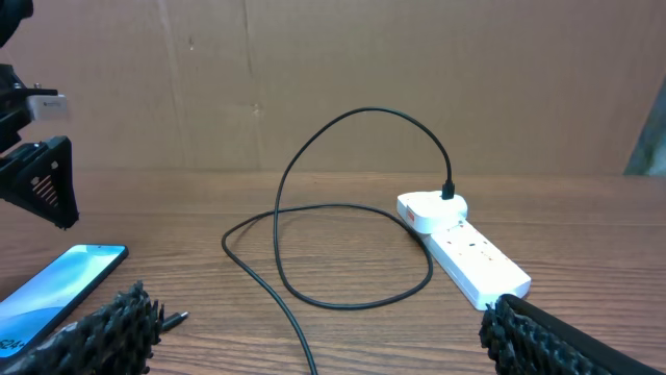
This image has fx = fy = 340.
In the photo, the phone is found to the left of the gripper.
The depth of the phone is 331mm.
